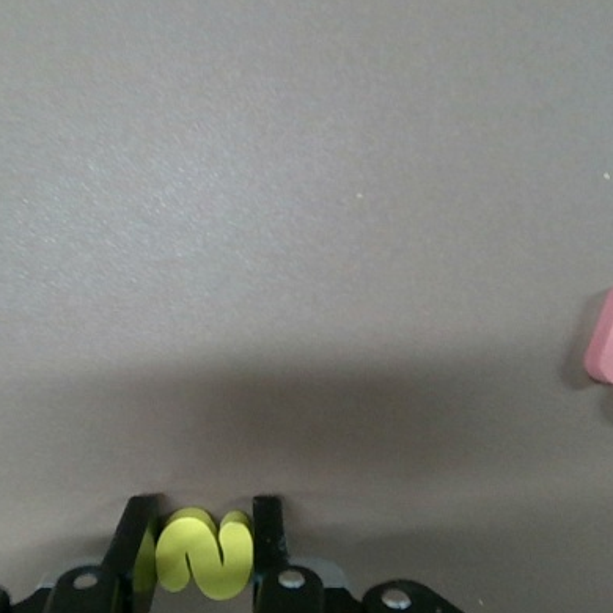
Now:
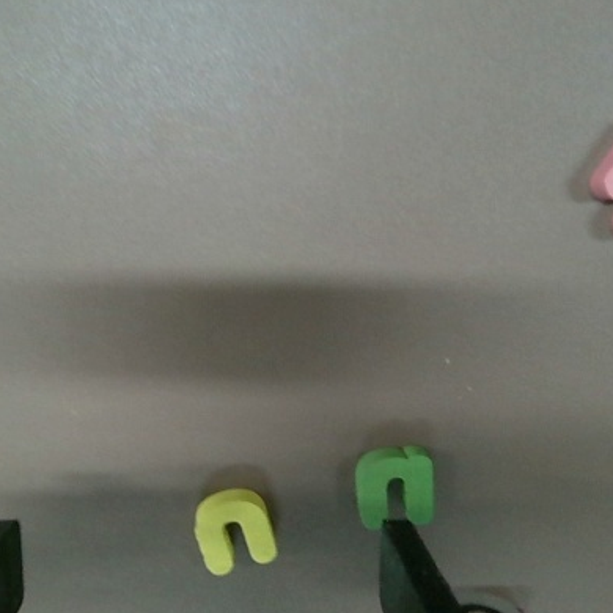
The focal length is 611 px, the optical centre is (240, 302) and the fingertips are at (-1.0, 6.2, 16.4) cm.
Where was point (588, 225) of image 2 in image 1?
[598, 411]
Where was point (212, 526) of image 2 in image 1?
out of view
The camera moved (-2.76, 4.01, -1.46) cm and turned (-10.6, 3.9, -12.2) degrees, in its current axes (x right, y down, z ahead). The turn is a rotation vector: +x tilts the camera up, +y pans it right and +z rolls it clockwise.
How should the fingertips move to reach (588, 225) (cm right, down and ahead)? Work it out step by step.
Same point in image 1: (598, 411)
Lens distortion: small
With the camera's turn undone = (598, 411) rotated by (10.6, -3.9, 12.2) degrees = (519, 360)
Shift in y = 360 - 225 = 135 px
Pixels from centre = 360 - 302 = 58 px
Depth = (focal length · move down - pixels from centre · move ahead) / shift = (611 · 4.01 - 58 · (-1.46)) / 135 = (2450.11 - (-84.68)) / 135 = 2534.79 / 135 = 18.8 cm
Right of the camera ≈ 10.9 cm
Down from the camera ≈ -2.4 cm
Offset = (right, down, depth) - fingertips = (10.9, -2.4, 18.8) - (-1.0, 6.2, 16.4) = (11.9, -8.6, 2.4) cm
Is that point where the fingertips would close? no
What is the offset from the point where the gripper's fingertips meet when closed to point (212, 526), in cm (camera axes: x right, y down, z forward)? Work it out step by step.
Same point in image 1: out of view, so can't triangulate
Estimated depth ≈ 19.4 cm
Right of the camera = (x - centre x) · depth / focal length = (212 - 240) · 19.4 / 611 = -0.9 cm
Down from the camera = (y - centre y) · depth / focal length = (526 - 302) · 19.4 / 611 = 7.1 cm
Offset = (right, down, depth) - fingertips = (-0.9, 7.1, 19.4) - (-1.0, 6.2, 16.4) = (0.1, 0.9, 3.0) cm
Is that point where the fingertips would close? no
